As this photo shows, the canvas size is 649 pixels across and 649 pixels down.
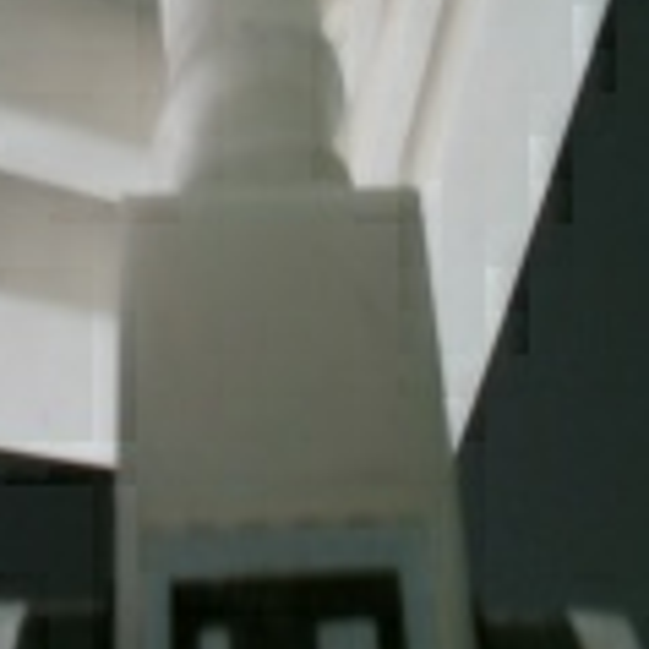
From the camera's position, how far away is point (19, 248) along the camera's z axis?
0.461 feet

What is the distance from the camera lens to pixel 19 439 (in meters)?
0.150

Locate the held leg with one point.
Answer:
(280, 433)

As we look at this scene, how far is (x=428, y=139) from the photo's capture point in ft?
0.475

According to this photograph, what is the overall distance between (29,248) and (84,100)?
0.019 meters

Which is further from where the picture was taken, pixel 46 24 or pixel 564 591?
pixel 564 591

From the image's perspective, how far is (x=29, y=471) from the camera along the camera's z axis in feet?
0.624

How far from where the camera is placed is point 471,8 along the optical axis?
13.6 cm

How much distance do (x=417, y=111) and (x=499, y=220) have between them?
0.020m

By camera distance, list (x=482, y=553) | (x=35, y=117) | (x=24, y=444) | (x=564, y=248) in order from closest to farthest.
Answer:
(x=35, y=117) < (x=24, y=444) < (x=564, y=248) < (x=482, y=553)

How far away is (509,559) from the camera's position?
0.230m

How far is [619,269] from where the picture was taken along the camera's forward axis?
19.8 centimetres

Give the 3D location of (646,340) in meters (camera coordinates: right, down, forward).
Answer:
(0.073, 0.002, 0.208)

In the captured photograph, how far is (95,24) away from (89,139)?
0.064ft

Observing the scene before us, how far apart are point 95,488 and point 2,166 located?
0.248 feet

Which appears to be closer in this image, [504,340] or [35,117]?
[35,117]

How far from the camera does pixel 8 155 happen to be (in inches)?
5.04

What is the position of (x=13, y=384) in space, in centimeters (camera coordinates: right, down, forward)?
(-5.4, 0.6, 14.6)
